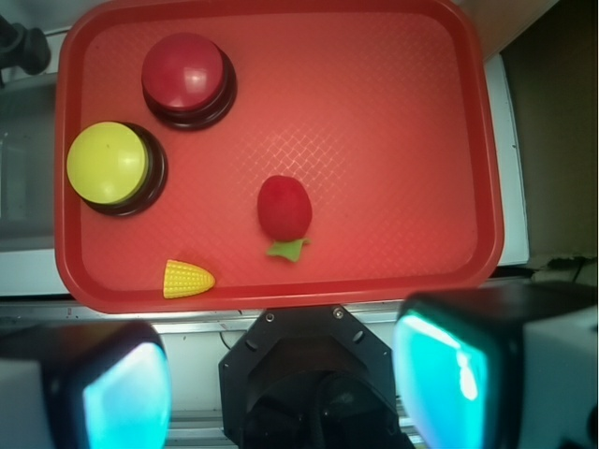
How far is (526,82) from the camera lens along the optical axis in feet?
0.900

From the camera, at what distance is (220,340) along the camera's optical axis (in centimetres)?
27.8

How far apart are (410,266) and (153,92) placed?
272 mm

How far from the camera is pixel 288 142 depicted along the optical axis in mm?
287

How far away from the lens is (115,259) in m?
0.277

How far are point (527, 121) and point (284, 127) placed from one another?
236 millimetres

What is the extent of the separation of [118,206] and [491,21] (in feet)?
1.250

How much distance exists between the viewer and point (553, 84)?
244mm

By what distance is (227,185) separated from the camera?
0.283 meters

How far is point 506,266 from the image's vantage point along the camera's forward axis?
0.292 metres

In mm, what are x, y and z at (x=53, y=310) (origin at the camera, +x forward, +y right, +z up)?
(274, -215, -76)

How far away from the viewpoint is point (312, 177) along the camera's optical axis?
0.936ft

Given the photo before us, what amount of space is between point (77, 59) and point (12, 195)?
17.6 centimetres

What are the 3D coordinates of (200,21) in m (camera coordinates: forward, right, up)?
(0.291, -0.082, 0.203)

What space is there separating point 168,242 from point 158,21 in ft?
0.718

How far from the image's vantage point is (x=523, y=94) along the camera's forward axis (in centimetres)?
28.0

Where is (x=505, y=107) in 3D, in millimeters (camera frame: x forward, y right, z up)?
(297, 226, 124)

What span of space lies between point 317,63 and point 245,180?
0.437 ft
